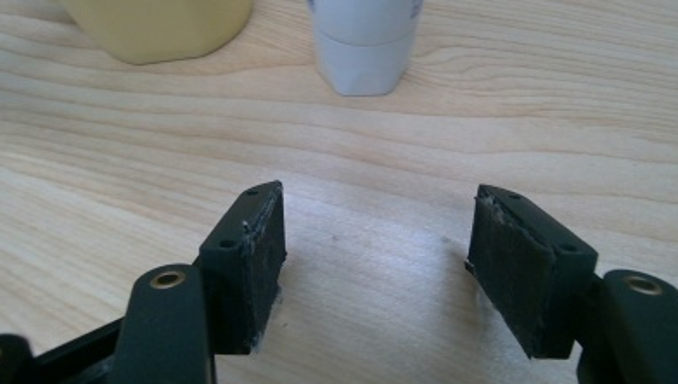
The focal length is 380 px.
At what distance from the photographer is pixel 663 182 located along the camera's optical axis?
0.397 ft

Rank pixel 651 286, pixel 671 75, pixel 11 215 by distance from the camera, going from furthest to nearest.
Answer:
pixel 671 75 → pixel 11 215 → pixel 651 286

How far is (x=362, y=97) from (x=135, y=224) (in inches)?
3.54

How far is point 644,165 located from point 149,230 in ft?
0.54

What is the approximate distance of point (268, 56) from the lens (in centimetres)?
15.7

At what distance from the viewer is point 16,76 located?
156mm

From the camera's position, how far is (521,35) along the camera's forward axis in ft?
0.52

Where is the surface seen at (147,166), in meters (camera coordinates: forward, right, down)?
(0.131, -0.066, -0.009)

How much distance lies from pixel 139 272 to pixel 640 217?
155mm

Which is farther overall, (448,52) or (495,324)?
(448,52)

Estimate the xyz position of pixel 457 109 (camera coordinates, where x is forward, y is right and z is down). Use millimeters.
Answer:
(139, 44, -31)

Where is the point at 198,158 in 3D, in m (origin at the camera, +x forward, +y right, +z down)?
(0.132, -0.049, -0.012)

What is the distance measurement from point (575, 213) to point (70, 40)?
21.2cm

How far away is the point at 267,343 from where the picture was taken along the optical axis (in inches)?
3.94

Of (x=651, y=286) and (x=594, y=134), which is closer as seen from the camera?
(x=651, y=286)

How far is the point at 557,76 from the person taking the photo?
14.7 centimetres

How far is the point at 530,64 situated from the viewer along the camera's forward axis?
0.494ft

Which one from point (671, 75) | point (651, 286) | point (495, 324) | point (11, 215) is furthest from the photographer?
point (671, 75)

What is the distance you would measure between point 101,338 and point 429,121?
115 mm

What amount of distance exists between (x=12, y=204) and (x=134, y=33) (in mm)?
72

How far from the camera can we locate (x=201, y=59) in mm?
158

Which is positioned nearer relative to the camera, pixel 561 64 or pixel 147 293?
pixel 147 293

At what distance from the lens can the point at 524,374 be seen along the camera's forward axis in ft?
0.31
